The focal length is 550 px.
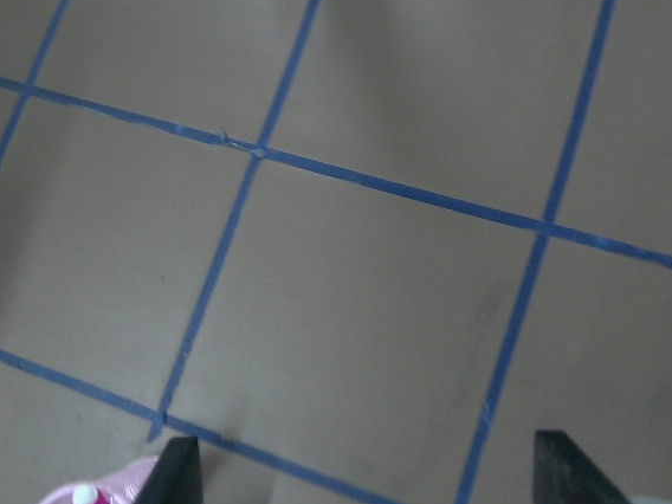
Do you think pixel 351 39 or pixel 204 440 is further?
pixel 351 39

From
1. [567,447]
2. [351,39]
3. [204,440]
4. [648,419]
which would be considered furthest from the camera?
[351,39]

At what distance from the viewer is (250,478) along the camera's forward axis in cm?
43.5

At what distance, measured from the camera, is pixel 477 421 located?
1.370 feet

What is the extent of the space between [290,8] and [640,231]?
346mm

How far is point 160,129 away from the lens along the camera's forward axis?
492 mm

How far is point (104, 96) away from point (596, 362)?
1.561ft

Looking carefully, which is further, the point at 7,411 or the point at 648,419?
the point at 7,411

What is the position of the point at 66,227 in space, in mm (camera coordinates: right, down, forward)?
(-243, -22, 490)

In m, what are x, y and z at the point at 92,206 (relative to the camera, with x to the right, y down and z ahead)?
(-0.219, -0.041, 0.490)

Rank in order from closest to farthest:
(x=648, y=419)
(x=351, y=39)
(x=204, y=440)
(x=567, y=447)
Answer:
(x=567, y=447)
(x=648, y=419)
(x=204, y=440)
(x=351, y=39)

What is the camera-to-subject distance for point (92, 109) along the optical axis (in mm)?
505

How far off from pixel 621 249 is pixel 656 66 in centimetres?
15.0

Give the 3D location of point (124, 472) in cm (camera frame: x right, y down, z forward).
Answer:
(-15.6, 16.3, 40.5)

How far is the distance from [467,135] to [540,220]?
0.09m

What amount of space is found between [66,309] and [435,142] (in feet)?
1.15

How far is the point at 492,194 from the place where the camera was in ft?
1.45

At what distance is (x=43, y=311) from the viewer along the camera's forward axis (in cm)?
48.1

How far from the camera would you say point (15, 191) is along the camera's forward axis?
0.50 meters

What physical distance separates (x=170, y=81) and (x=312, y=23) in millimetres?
139

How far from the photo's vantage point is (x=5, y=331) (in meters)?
0.48

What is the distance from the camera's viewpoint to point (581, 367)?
41.3cm
